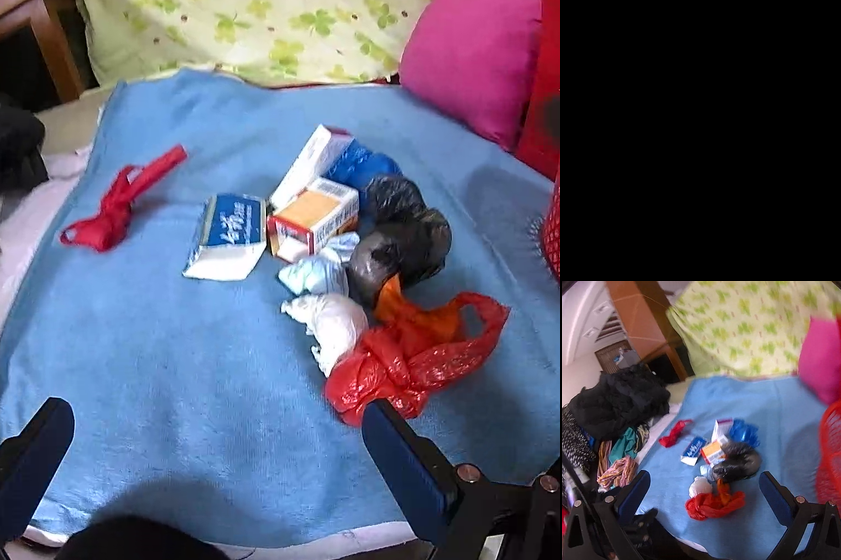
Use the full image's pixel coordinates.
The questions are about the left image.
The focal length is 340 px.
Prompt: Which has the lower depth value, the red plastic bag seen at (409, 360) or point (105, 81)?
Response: the red plastic bag seen at (409, 360)

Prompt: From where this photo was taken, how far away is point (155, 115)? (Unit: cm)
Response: 56.1 centimetres

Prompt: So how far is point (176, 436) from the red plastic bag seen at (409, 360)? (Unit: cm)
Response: 16.5 centimetres

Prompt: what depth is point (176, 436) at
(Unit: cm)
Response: 21.6 centimetres

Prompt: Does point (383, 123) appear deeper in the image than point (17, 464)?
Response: yes

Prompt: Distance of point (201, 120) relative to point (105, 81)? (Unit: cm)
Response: 58.9 centimetres

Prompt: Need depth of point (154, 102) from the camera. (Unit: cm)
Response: 56.6 centimetres

